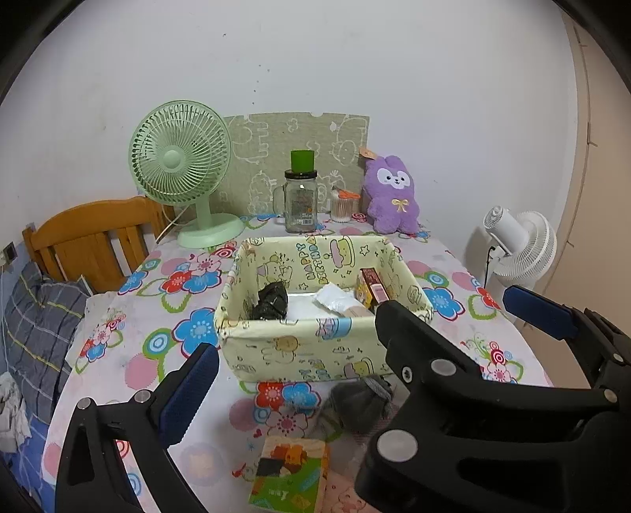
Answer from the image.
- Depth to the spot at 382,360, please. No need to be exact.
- around 23 centimeters
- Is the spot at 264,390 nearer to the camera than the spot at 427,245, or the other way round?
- the spot at 264,390
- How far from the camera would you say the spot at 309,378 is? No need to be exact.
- around 23 centimeters
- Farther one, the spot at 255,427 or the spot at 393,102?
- the spot at 393,102
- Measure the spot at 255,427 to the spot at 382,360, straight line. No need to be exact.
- around 14 centimeters
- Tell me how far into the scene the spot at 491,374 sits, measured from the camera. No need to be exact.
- around 24 centimeters
